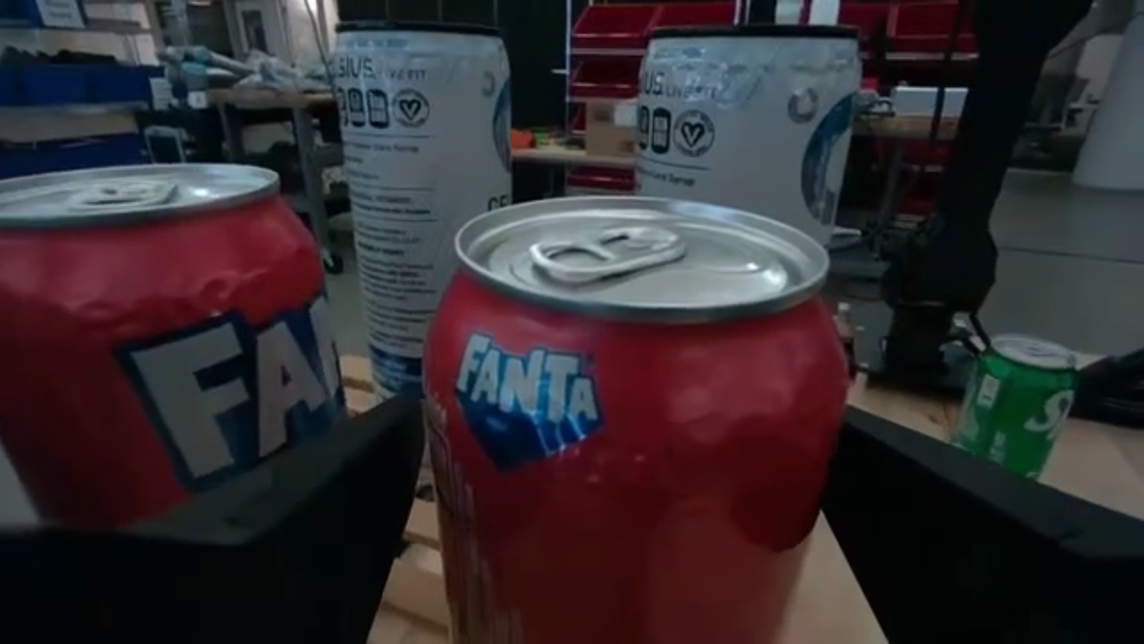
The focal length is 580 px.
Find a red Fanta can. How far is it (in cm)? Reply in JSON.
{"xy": [637, 421], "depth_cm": 6.8}
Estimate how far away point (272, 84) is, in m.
3.109
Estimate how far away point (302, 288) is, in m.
0.121
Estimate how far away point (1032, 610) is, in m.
0.062
